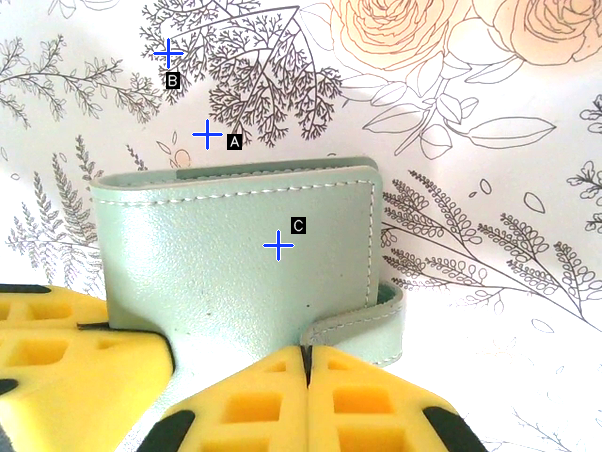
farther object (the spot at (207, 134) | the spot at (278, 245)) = the spot at (207, 134)
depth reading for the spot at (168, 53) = 133 mm
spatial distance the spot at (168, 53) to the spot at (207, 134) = 32 mm
